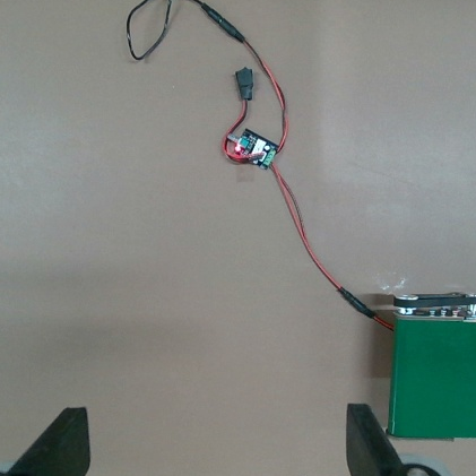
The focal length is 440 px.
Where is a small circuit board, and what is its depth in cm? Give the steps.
Position in the image: (256, 146)
Opposite edges: (235, 138), (273, 158)
Apparent size = sqrt((273 - 235)^2 + (158 - 138)^2) = 43 px
True size ≈ 5.5 cm
Distance = focal length * true size / apparent size = 440 * 5.5 / 43 = 56.3 cm
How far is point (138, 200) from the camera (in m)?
0.576
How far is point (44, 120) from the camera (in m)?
0.563
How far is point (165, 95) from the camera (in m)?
0.563
